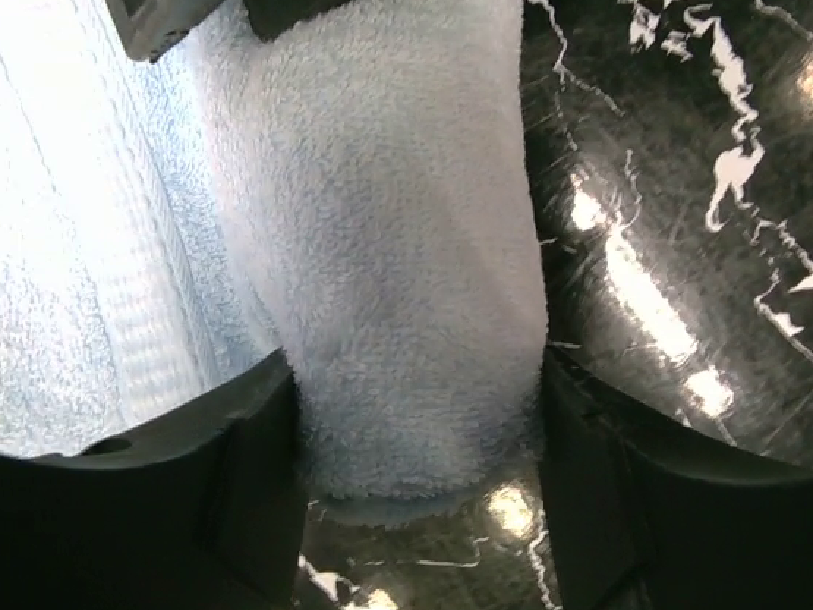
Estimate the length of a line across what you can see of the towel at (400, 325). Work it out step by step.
Real span ≈ 10.7 cm
Opposite edges: (351, 4), (429, 512)
Apparent span = √((429 - 351)² + (512 - 4)²) = 514 px
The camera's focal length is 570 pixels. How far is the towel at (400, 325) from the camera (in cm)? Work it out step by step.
Depth = focal length · real span / apparent span = 570 · 10.7 / 514 = 11.9 cm
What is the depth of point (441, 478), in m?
0.120
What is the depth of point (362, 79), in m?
0.113
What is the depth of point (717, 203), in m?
0.142
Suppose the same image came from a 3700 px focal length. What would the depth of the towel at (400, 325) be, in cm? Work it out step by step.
Depth = focal length · real span / apparent span = 3700 · 10.7 / 514 = 77.0 cm
